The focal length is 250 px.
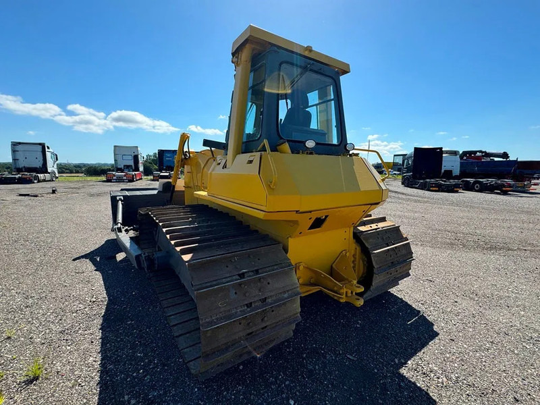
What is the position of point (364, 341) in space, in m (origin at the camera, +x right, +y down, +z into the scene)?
(1.05, 1.54, 2.79)

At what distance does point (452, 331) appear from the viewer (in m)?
2.99

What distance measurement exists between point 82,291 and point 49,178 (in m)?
28.7

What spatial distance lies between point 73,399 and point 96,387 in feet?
0.51

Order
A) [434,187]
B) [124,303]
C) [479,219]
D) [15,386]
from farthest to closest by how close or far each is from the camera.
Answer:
1. [434,187]
2. [479,219]
3. [124,303]
4. [15,386]

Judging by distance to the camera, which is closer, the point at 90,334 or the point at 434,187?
the point at 90,334

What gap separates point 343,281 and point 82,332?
3.05 metres

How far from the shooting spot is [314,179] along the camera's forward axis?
243cm

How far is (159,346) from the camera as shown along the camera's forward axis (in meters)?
2.64

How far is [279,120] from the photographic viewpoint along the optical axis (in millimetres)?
2783

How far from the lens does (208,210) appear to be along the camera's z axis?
3738 mm

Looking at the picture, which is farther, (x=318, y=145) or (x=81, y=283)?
(x=81, y=283)

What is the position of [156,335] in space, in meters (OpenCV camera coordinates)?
(-1.26, 1.48, 2.82)

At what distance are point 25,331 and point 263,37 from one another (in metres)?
4.10

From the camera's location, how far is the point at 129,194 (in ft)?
20.0

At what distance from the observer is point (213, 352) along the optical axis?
1.95 metres

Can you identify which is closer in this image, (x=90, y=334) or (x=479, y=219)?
(x=90, y=334)

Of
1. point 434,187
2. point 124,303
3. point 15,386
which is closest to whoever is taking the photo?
point 15,386

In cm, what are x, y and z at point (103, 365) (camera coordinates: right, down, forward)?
(-156, 153, 237)

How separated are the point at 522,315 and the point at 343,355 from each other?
2646mm

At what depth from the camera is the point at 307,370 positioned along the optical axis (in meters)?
2.38

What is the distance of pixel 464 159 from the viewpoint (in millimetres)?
22031

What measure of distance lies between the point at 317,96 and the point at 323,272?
2216mm
